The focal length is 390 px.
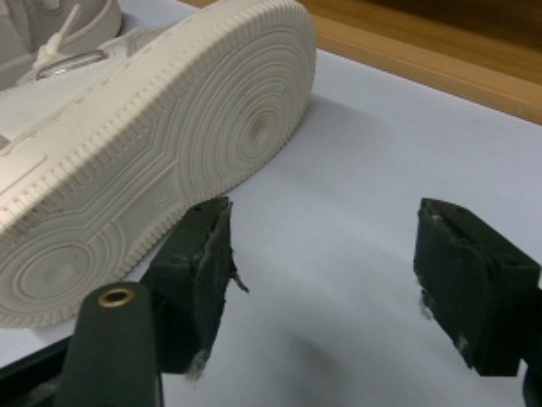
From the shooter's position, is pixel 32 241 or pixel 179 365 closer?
pixel 179 365

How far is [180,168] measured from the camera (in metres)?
0.143

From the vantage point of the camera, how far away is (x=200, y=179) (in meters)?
0.155

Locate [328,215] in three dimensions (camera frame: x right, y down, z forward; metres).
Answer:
(0.026, 0.005, 0.169)

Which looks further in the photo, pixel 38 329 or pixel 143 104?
pixel 38 329

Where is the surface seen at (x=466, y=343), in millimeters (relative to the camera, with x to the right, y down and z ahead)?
(39, 28, 75)

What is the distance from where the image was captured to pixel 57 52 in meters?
0.153

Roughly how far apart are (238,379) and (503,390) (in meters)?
0.088

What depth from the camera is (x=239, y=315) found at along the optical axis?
0.145 meters

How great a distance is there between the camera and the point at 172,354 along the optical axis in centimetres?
7.4

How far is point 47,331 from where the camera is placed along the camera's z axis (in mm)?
144

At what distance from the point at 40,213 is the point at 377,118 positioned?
16.1cm

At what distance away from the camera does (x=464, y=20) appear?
25.3 centimetres

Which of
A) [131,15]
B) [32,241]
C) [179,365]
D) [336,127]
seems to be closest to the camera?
[179,365]

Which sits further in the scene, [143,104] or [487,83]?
[487,83]

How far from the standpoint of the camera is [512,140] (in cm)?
19.0

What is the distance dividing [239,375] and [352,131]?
129 mm

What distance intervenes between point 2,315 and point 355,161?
14.9 centimetres

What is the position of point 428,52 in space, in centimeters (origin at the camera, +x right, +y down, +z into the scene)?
(9.4, -8.9, 22.4)

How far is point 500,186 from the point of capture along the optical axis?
173mm

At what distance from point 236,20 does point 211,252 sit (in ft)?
0.280

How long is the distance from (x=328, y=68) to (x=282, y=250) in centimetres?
12.9

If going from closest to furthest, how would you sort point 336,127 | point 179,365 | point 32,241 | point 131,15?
point 179,365 → point 32,241 → point 336,127 → point 131,15
